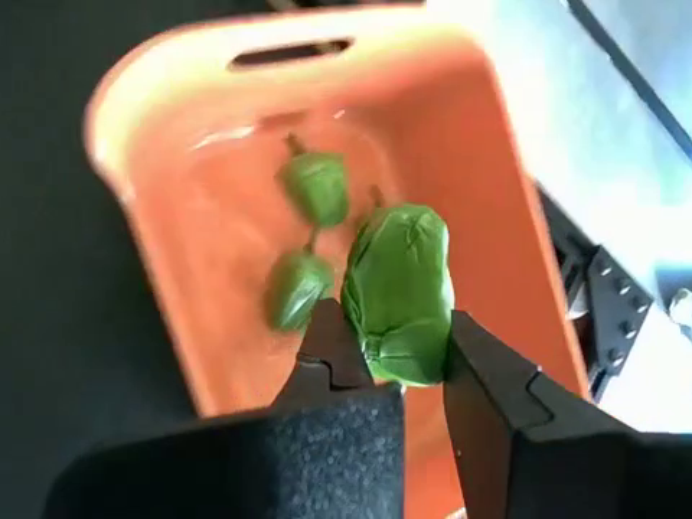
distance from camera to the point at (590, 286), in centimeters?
About 28.6 centimeters
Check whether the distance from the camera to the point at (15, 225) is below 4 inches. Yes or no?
No
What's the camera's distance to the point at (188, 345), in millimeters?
About 168 millimeters
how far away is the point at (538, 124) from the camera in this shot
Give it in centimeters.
About 128.1 centimeters
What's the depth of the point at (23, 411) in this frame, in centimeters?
About 19.4 centimeters
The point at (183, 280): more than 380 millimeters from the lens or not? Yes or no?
No
